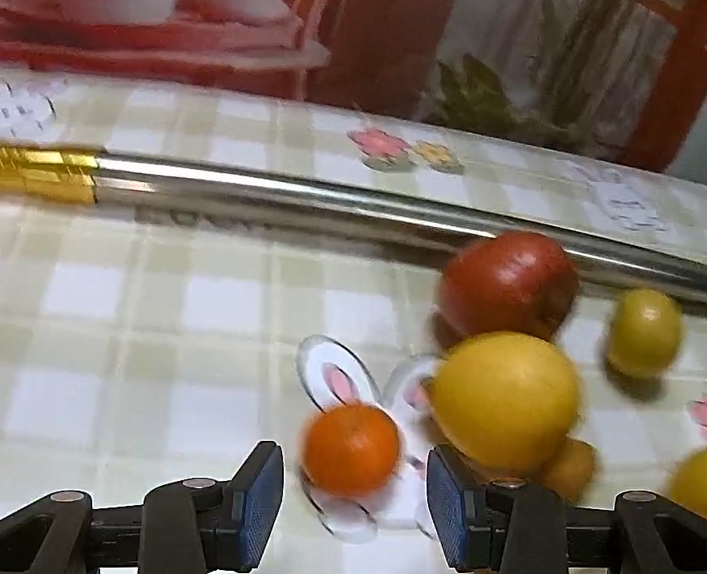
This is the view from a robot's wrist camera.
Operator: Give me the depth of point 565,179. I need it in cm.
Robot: about 43.1 cm
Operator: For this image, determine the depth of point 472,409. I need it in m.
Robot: about 0.215 m
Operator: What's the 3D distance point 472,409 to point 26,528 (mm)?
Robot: about 166 mm
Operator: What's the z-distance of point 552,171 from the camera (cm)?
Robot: about 43.7 cm
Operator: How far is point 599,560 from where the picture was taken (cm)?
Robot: about 8.9 cm
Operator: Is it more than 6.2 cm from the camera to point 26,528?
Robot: yes
